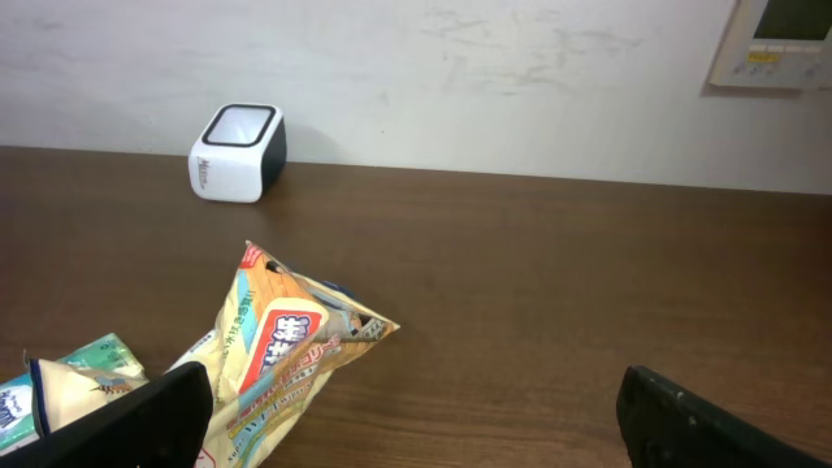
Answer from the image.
how much further forward from the jaw tips to the packet at pixel (105, 355)
A) 24 cm B) 14 cm
B

Is the packet at pixel (105, 355) leftward or rightward of the gripper?
A) left B) right
A

